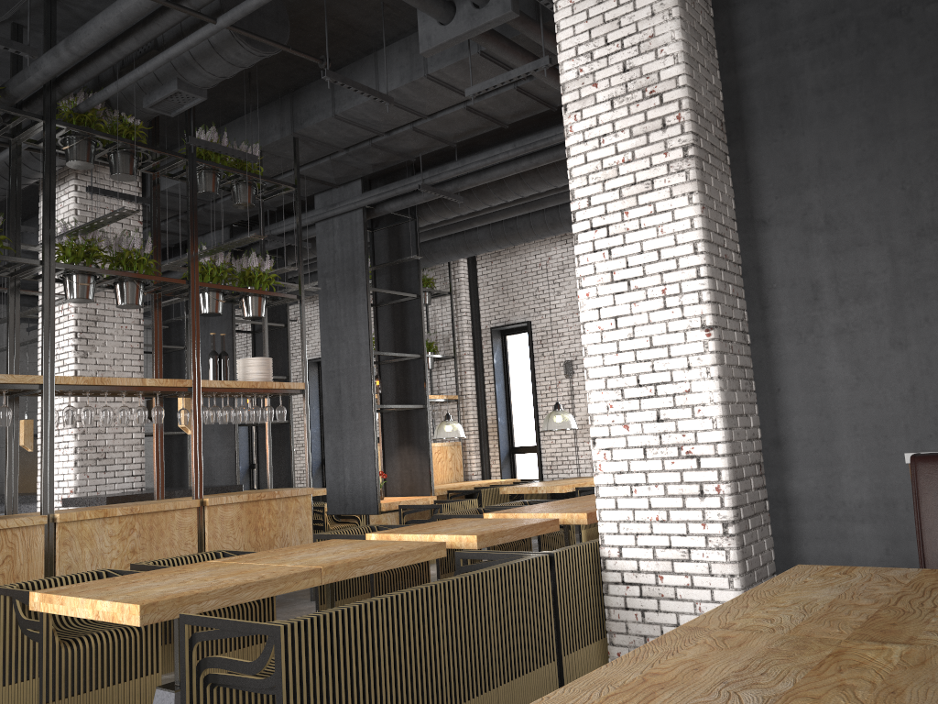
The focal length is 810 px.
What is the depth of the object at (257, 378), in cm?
773.9
